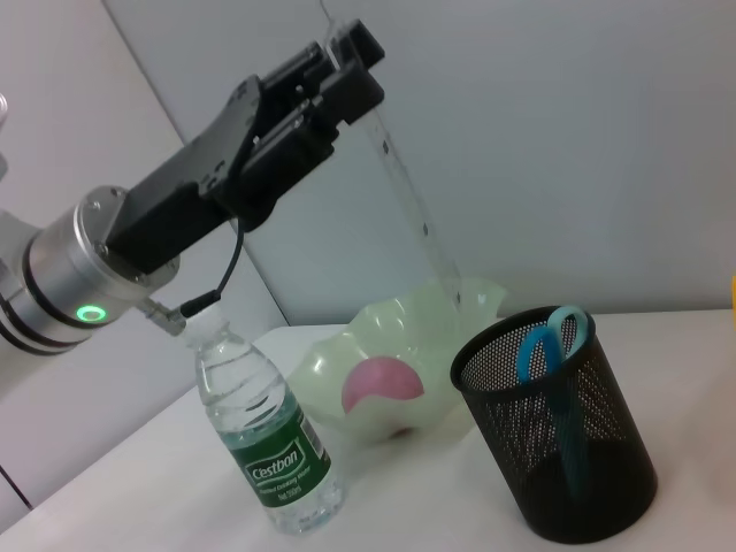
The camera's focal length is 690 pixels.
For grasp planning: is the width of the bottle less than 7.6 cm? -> yes
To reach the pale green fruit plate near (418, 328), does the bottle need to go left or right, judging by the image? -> right
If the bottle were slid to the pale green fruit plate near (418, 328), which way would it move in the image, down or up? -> up
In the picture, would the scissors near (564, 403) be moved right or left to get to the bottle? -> left
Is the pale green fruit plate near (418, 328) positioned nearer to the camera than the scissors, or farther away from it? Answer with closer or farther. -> farther
